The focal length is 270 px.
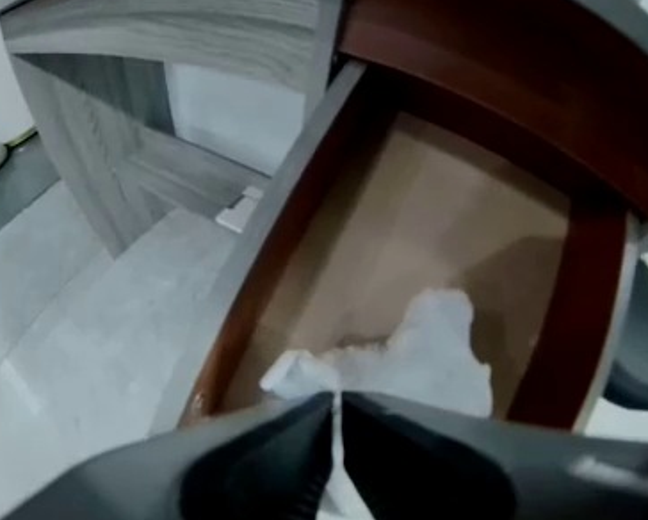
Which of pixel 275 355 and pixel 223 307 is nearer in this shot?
pixel 223 307

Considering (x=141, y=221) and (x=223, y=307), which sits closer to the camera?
(x=223, y=307)

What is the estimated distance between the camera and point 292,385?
11.6 centimetres

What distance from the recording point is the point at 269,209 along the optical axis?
10.9 centimetres

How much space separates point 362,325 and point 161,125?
0.862 metres

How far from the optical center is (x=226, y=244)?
87.1 centimetres

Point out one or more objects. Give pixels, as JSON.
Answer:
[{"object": "open drawer", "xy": [278, 255]}]

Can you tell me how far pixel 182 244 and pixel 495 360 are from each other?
91.8cm

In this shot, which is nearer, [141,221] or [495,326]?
[495,326]

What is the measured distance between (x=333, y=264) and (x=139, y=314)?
2.535ft

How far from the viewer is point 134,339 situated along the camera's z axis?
64.2 cm

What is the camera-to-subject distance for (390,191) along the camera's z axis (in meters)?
0.166

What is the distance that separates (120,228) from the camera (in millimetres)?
736

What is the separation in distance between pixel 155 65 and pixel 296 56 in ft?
2.427

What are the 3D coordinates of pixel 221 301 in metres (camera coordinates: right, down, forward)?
(-0.041, 0.017, 0.102)

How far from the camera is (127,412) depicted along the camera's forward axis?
0.534 meters

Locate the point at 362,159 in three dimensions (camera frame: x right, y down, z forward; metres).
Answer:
(0.025, -0.066, 0.168)

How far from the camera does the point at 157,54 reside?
0.155 metres
